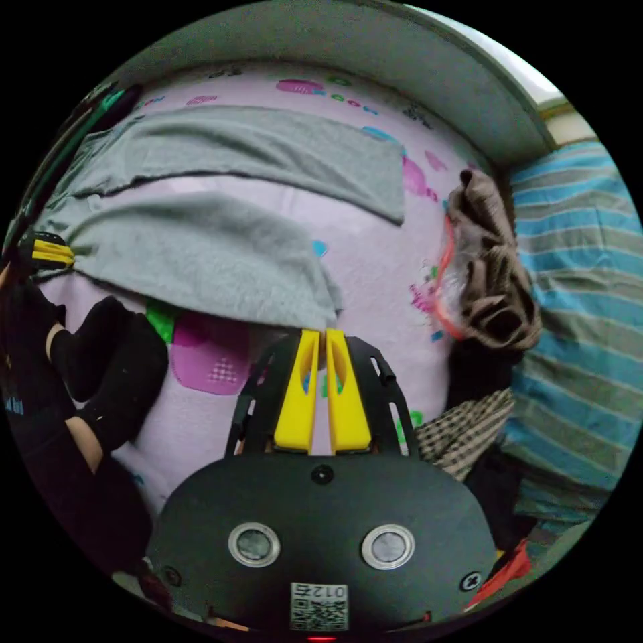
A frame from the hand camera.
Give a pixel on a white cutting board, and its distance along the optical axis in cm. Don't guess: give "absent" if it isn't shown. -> absent
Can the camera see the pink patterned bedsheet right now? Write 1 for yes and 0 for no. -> 1
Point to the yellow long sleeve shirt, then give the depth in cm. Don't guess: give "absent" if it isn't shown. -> absent
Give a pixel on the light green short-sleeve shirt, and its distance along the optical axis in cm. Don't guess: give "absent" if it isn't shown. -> absent
